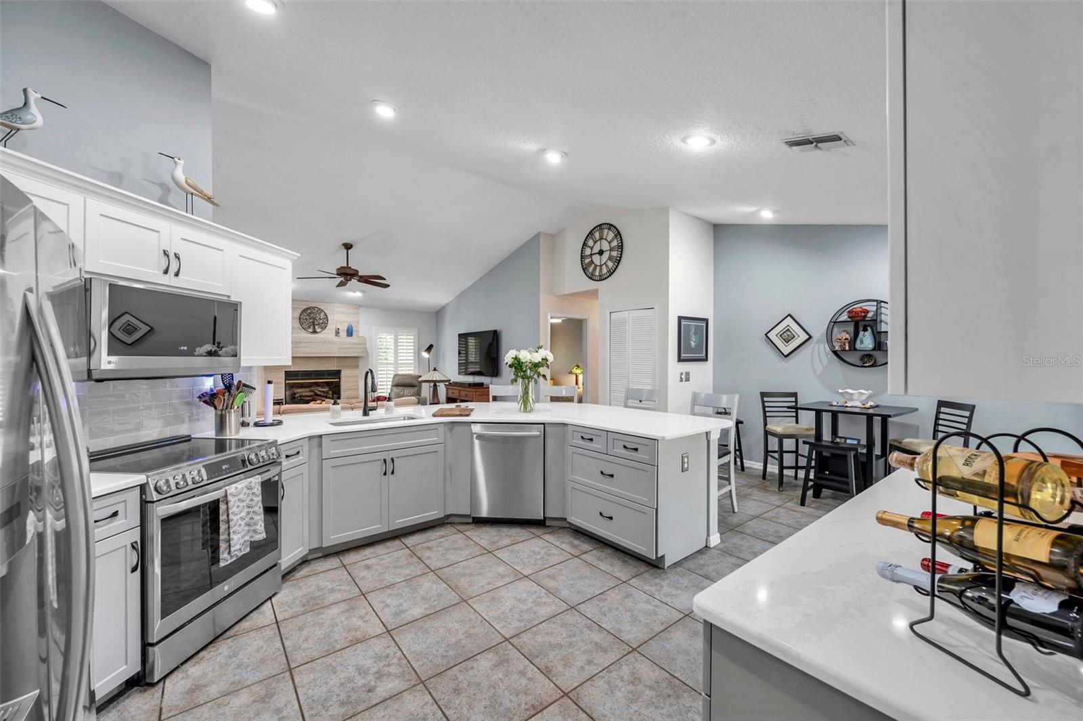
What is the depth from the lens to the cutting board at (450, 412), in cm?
362.9
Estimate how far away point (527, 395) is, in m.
3.72
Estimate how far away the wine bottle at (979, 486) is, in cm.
67.4
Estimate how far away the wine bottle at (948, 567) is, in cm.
79.0
